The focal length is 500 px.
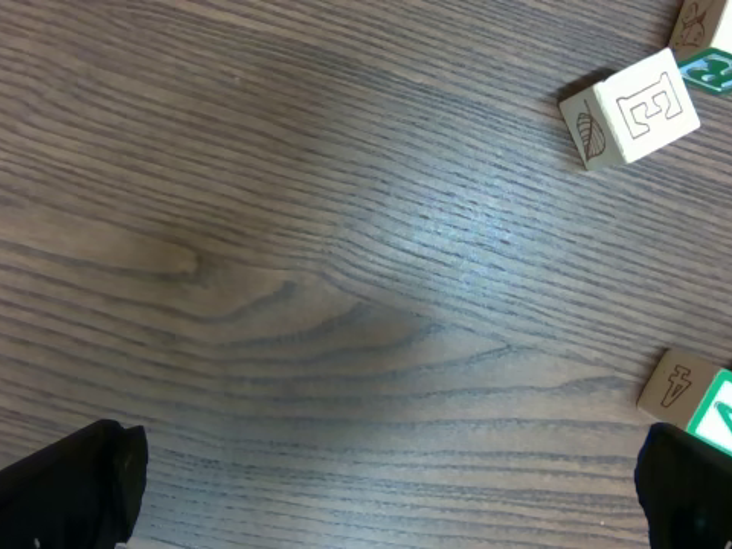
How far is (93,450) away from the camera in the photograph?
0.081m

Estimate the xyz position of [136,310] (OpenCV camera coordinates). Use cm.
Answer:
(-9.1, 1.4, 19.7)

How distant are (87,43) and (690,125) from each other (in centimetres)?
22.4

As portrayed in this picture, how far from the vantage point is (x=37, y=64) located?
0.614ft

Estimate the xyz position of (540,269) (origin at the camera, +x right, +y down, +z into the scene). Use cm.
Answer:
(7.3, -0.2, 20.5)

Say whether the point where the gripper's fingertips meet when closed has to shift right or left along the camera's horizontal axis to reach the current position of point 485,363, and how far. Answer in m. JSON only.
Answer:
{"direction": "right", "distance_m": 0.050}

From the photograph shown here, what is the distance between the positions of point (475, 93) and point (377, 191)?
5.5 cm

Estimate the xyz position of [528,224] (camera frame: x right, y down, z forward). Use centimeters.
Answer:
(6.7, -2.0, 20.3)

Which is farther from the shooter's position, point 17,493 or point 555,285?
point 555,285

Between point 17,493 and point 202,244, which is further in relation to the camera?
point 202,244

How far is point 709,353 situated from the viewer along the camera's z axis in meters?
0.213

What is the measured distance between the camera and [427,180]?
7.85 inches

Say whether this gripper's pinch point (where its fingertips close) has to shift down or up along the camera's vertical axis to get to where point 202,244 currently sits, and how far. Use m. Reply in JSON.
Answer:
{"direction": "up", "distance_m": 0.046}

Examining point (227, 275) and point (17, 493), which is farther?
point (227, 275)

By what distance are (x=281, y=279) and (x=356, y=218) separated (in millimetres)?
39

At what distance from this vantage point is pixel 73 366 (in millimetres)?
198

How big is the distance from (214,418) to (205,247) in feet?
0.229

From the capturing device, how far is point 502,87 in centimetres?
19.8

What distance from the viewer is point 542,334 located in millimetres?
208

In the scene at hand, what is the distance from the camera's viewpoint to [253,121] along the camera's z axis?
19.4 centimetres

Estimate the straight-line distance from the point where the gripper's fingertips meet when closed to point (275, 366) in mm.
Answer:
114

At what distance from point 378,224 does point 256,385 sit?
82 mm

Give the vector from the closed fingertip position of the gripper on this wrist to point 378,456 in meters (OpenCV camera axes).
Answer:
(0.005, 0.043, 0.113)

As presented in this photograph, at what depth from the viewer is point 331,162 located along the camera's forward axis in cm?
19.7

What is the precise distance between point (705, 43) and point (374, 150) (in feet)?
0.411
